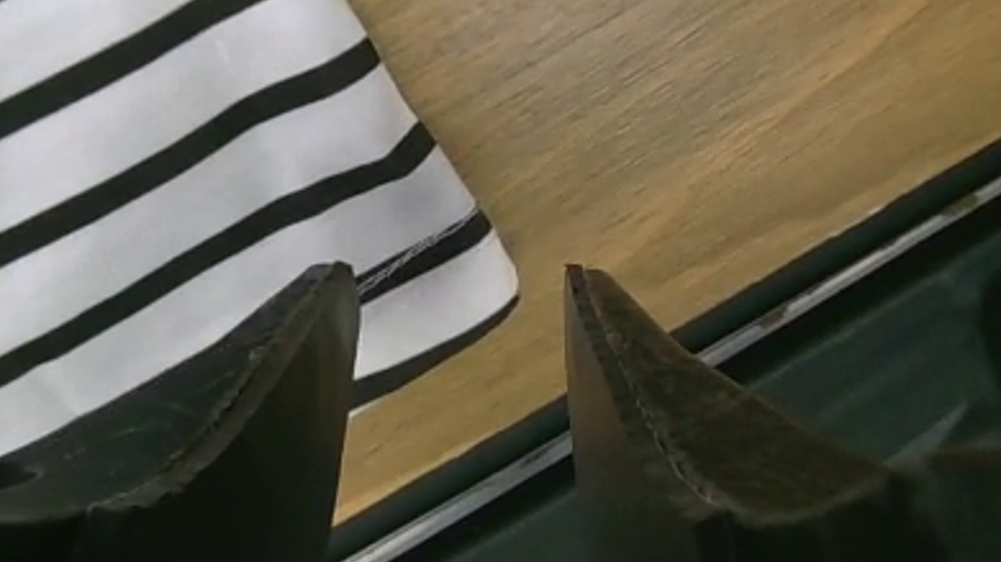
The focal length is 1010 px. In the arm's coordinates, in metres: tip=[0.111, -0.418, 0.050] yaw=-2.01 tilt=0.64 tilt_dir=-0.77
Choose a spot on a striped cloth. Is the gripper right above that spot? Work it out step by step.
Striped cloth: at (32, 93)
Going straight down, the gripper lands at: (418, 214)
Gap right in the picture ≈ -0.063 m
Gap up in the picture ≈ 0.027 m
Picture right, in the arm's axes = (cos(yaw), sin(yaw)) = (cos(-2.01), sin(-2.01)) = (-0.425, -0.905)
Picture up, in the arm's axes = (-sin(yaw), cos(yaw)) = (0.905, -0.425)
Move = gap right · picture right + gap up · picture up = -0.063 · (-0.425, -0.905) + 0.027 · (0.905, -0.425) = (0.051, 0.046) m
Target = tip + move = (0.111, -0.418) + (0.051, 0.046) = (0.162, -0.372) m
Length of the move = √(0.051² + 0.046²) = 0.069 m
Lined up (within 0.02 m)? 0.069 ≥ 0.02, so no
